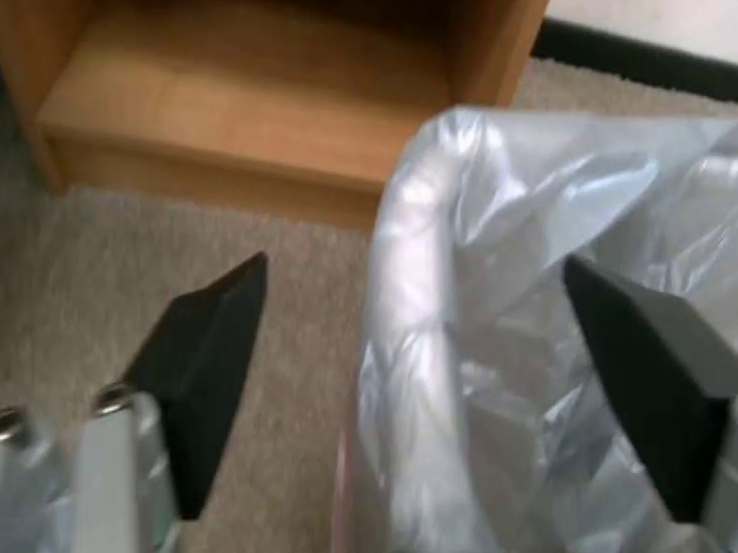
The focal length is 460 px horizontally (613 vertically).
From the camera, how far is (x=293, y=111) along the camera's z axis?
441 mm

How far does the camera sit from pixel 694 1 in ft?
2.093

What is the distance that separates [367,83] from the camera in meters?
0.481

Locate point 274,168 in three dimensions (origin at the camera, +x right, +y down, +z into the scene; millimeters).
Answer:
(-83, -73, 410)

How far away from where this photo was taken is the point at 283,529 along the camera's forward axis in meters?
0.351

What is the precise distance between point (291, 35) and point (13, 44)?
0.246m

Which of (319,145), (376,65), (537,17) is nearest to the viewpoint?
(537,17)

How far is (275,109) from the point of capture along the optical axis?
0.438 m

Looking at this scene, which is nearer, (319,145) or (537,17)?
(537,17)

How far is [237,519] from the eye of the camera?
0.346 m

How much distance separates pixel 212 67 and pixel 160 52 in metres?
0.050

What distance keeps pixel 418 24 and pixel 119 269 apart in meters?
0.381

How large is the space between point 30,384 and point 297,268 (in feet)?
0.723

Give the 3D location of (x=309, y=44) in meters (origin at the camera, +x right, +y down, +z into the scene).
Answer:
(-0.063, -0.187, 0.493)

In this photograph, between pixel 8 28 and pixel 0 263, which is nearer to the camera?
pixel 8 28

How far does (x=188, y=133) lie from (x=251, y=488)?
23.2 cm

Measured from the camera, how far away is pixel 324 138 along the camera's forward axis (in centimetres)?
43.1

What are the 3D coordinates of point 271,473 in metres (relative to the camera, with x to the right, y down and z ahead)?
(-0.076, 0.116, 0.364)

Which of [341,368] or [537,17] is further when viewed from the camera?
[341,368]

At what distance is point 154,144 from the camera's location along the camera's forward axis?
0.397 m

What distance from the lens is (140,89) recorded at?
0.417m

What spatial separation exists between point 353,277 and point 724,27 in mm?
641

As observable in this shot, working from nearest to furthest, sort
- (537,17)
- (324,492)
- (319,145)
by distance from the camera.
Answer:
1. (537,17)
2. (324,492)
3. (319,145)
